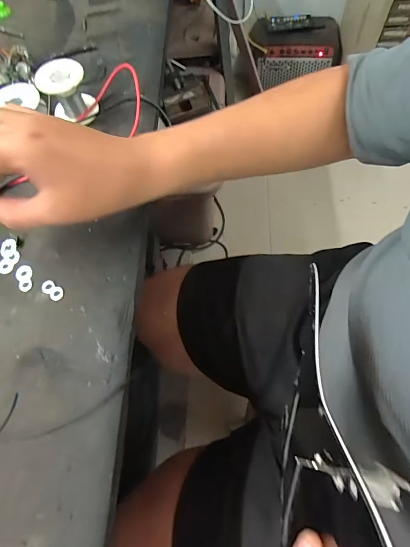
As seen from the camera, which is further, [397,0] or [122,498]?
[397,0]

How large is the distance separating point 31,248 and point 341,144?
353 mm

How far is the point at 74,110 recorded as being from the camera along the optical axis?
1.349ft

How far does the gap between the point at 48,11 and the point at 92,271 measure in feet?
1.525

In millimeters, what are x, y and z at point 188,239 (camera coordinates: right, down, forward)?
(-53, -128, 1171)

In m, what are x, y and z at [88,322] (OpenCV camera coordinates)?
(-0.106, 0.040, 0.334)

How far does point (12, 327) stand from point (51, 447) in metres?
0.110

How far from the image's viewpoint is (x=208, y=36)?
970 mm

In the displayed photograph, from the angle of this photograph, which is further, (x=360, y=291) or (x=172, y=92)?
(x=172, y=92)

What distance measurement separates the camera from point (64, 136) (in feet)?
0.854

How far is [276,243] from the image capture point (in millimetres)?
1339

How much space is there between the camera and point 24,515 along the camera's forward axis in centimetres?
29.0

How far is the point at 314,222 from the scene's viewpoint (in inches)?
50.36

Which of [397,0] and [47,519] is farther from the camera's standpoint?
[397,0]

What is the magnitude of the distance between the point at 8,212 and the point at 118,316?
5.08 inches

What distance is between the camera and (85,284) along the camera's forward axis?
0.350 metres

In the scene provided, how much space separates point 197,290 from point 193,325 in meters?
0.056

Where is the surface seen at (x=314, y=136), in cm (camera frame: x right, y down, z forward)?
(11.9, -15.4, 36.4)

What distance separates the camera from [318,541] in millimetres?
170

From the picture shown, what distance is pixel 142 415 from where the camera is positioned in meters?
0.628

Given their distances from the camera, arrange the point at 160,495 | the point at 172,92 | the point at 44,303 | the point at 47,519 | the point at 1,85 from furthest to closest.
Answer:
the point at 172,92, the point at 160,495, the point at 1,85, the point at 44,303, the point at 47,519

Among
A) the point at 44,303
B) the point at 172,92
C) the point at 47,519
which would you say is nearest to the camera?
the point at 47,519

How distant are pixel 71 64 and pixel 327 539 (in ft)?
1.519
